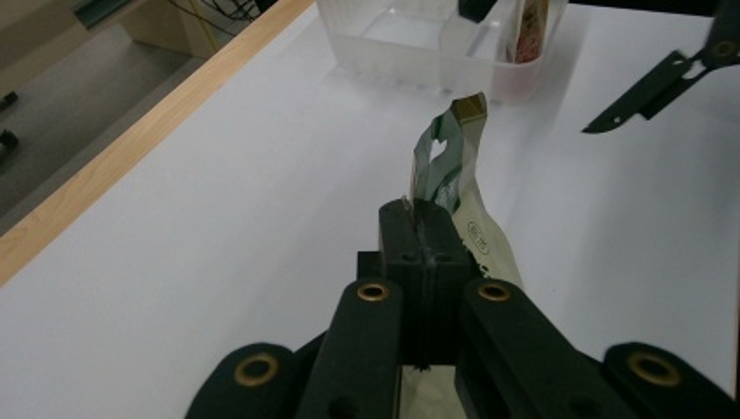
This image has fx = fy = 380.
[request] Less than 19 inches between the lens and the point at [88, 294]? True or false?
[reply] True.
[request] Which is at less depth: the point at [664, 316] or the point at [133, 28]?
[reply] point at [664, 316]
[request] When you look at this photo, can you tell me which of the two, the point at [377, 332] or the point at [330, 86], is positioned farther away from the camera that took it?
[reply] point at [330, 86]
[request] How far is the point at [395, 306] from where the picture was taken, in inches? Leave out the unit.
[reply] 2.7
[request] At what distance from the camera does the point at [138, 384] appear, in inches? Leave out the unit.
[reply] 10.1
